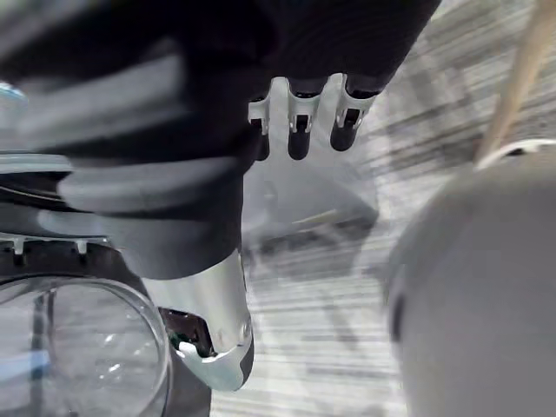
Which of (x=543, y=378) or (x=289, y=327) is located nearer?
(x=543, y=378)

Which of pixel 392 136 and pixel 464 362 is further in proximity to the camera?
pixel 392 136

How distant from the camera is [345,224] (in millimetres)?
606

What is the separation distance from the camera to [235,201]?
0.208 feet

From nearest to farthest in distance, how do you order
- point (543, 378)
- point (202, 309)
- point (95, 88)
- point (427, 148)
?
point (95, 88)
point (202, 309)
point (543, 378)
point (427, 148)

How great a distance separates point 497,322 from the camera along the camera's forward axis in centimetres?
14.8

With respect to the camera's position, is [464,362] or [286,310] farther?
[286,310]

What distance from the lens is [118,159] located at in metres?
0.051

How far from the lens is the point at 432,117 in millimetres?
545

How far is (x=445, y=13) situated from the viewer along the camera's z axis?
0.560 meters

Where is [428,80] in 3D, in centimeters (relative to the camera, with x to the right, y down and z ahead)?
(33.5, -29.4, 55.8)

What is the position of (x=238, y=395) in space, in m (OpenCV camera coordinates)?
(-0.086, 0.461, 0.682)

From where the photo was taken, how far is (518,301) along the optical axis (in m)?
0.140

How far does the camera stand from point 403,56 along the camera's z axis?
78mm

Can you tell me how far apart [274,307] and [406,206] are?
39.1 centimetres

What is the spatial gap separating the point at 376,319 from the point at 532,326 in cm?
44.3

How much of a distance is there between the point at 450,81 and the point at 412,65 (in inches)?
3.57

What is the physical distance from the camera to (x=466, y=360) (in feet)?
0.529

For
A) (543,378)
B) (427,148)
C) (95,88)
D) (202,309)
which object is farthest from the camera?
(427,148)

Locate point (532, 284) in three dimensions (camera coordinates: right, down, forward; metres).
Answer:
(0.136, 0.034, 0.135)

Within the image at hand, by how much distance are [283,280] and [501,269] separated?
54.5 centimetres

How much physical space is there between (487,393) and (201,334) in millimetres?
180

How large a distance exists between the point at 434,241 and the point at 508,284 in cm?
6.4
